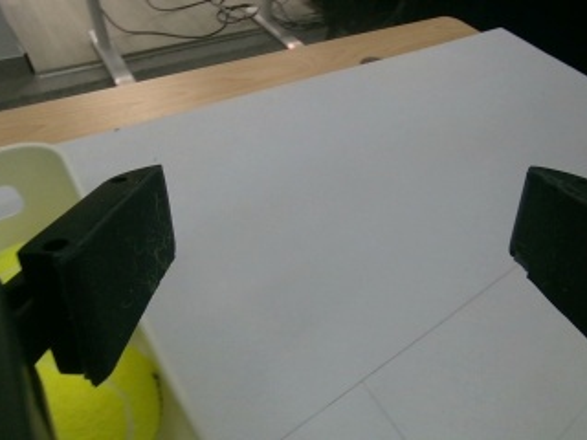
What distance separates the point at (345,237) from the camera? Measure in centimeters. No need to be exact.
The point at (345,237) sits about 30 centimeters away.
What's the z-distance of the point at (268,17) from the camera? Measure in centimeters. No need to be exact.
194 centimeters, roughly.
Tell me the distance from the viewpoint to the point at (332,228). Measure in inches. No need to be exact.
The depth is 12 inches.
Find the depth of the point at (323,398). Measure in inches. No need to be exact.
Maybe 9 inches.
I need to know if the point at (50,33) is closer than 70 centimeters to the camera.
No.
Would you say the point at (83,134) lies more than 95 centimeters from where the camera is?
No.
